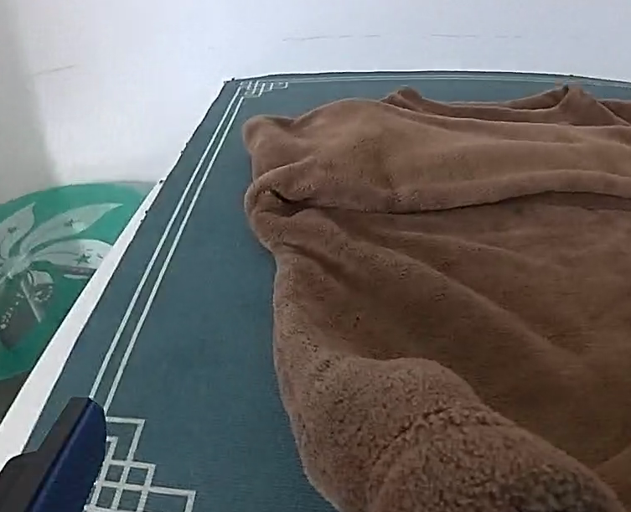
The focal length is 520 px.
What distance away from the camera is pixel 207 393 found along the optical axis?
0.25m

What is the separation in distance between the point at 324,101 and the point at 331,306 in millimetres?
437

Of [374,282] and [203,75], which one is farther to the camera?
[203,75]

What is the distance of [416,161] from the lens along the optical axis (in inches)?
15.24

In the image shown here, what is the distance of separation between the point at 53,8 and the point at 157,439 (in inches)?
29.39

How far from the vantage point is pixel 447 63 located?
30.17 inches

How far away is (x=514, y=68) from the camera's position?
2.524 feet

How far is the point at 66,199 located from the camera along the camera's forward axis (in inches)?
31.51

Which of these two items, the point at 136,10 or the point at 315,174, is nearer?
the point at 315,174

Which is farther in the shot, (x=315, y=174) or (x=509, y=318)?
(x=315, y=174)

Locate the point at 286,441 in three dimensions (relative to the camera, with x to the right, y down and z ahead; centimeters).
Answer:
(-1.2, 8.5, 22.7)

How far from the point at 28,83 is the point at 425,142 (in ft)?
2.30

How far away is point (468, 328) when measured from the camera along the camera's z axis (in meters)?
0.26

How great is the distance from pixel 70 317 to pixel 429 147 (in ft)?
0.97

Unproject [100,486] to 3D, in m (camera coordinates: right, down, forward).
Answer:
(-0.096, 0.106, 0.205)

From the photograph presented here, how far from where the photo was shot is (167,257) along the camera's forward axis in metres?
0.36

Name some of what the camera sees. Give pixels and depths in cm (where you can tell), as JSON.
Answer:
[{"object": "round green glass table", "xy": [1, 286]}, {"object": "green-matted table", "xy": [177, 369], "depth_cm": 26.7}, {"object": "brown fleece sweater", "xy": [554, 286], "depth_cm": 27.8}]

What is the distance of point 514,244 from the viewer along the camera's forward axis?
315 mm
